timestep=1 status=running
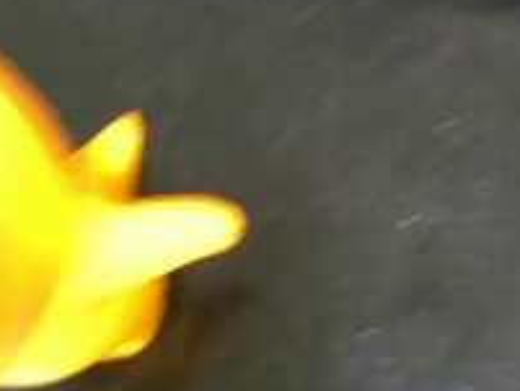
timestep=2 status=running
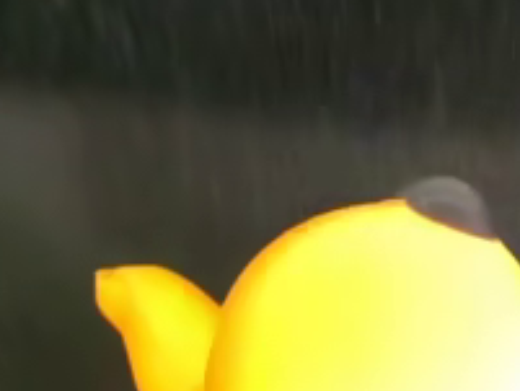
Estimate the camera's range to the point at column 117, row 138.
28.3 centimeters

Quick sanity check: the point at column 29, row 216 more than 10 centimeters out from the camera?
yes

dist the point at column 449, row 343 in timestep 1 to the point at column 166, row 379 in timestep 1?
8.6 centimeters

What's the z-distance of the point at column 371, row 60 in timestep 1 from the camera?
28.1 centimeters

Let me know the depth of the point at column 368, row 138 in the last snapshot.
27.5 centimeters

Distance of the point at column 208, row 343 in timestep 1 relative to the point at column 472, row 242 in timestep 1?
8.8 centimeters

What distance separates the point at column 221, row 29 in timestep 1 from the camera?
28.8 centimeters

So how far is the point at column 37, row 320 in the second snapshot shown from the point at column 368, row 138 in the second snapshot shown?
11.9 centimeters

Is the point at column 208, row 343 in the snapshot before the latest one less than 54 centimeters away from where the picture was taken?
yes

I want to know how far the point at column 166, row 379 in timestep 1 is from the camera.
25.3 centimeters

